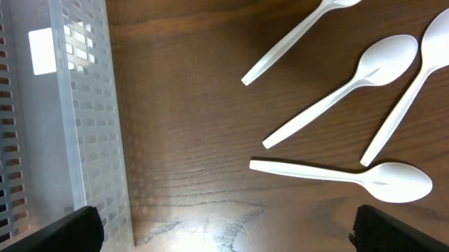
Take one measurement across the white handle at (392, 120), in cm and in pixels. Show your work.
True span ≈ 10.4 cm
Edge pixels: (363, 165), (427, 69)
Span in the image = sqrt((427 - 363)^2 + (165 - 69)^2) = 115 px
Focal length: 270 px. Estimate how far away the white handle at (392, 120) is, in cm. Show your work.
Depth = focal length * true span / span in the image = 270 * 10.4 / 115 = 24.4 cm
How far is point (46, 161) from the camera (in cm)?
27.6
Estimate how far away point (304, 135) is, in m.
0.255
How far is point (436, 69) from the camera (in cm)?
24.2
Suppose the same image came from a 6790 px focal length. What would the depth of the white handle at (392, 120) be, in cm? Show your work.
Depth = focal length * true span / span in the image = 6790 * 10.4 / 115 = 614.1 cm
